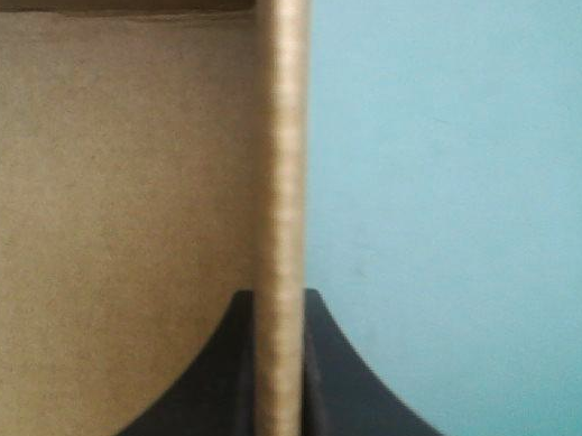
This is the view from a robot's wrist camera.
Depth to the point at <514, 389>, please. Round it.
28 centimetres
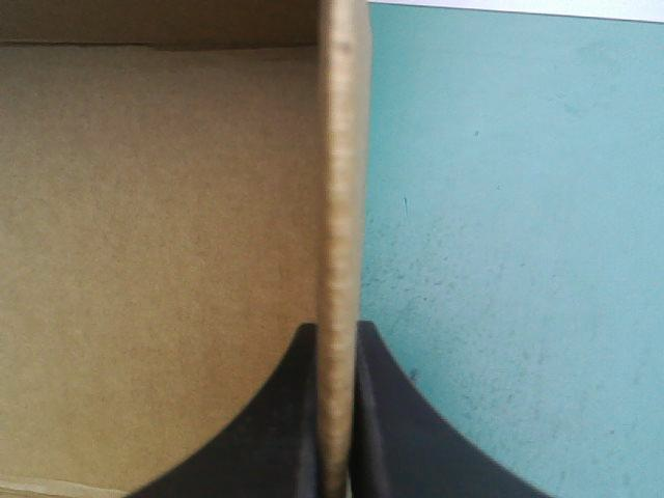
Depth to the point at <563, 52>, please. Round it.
47 centimetres
